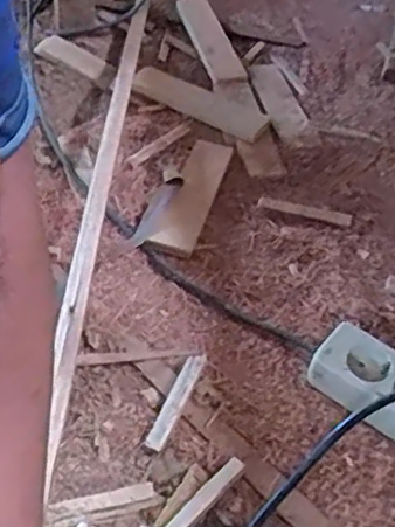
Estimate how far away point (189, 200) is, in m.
0.84
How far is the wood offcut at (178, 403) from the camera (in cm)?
63.4
